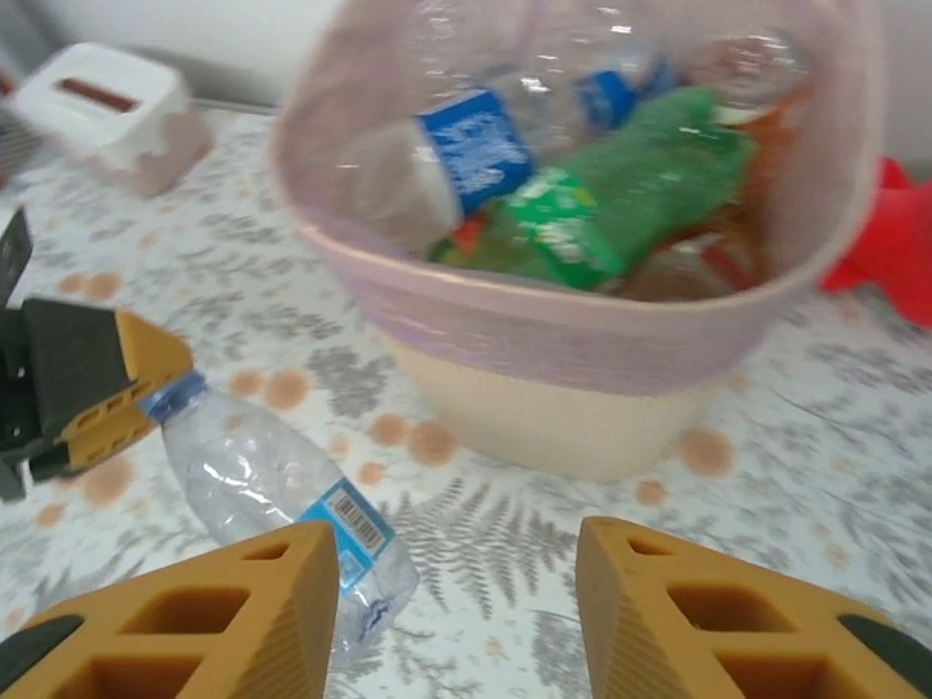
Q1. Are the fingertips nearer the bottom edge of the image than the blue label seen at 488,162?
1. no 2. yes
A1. 2

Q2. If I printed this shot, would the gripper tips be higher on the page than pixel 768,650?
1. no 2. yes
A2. 2

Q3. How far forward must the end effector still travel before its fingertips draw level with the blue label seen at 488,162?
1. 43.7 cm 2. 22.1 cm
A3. 2

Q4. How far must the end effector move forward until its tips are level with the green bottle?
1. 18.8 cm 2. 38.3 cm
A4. 1

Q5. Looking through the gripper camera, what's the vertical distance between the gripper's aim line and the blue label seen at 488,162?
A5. Up by 1.5 cm

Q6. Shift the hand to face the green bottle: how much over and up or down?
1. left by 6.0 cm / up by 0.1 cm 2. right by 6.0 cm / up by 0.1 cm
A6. 2

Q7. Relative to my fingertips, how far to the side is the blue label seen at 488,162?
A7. Right by 1.6 cm

